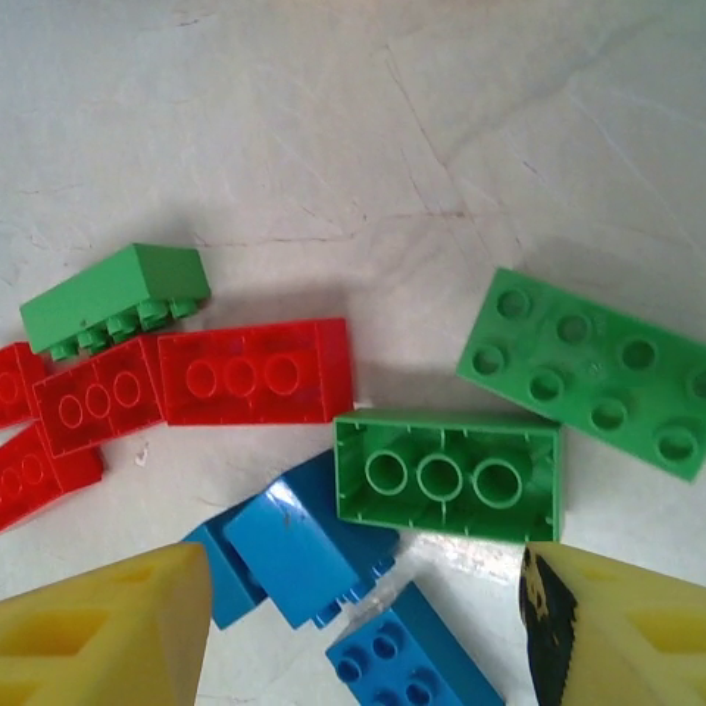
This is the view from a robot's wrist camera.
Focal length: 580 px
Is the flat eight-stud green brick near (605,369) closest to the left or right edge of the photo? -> Right.
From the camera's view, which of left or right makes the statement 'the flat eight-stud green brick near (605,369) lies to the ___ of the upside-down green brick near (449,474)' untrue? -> Left.
